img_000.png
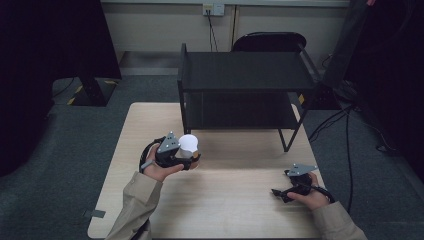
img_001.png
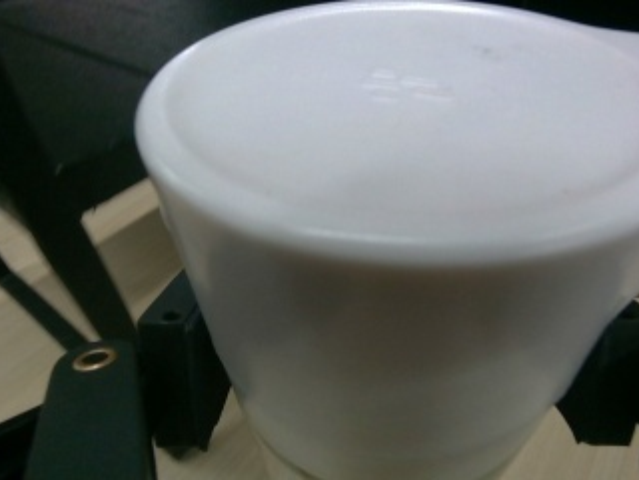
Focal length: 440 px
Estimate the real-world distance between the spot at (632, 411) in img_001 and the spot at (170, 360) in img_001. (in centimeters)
8.1 centimeters
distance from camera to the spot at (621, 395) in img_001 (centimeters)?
7.3 centimeters
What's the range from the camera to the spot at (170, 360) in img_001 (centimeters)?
7.5 centimeters
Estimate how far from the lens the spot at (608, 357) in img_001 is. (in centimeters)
7.2 centimeters
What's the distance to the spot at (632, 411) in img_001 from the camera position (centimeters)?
7.3 centimeters
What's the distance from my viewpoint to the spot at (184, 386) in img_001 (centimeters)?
7.5 centimeters
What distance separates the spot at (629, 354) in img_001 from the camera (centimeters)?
7.2 centimeters
